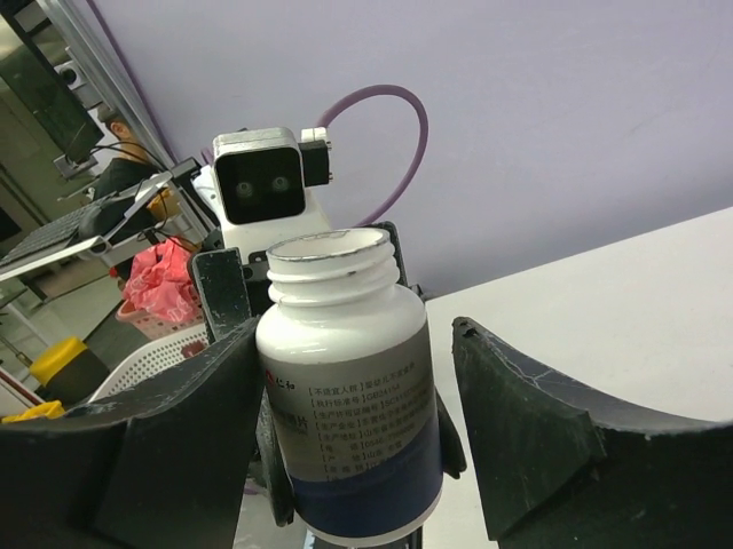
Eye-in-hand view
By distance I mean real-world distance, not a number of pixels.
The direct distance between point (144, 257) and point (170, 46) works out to 46.1 centimetres.
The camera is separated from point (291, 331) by 11.8 centimetres.
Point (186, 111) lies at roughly 71.6 centimetres from the camera.
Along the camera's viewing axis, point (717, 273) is 55.1 centimetres out.
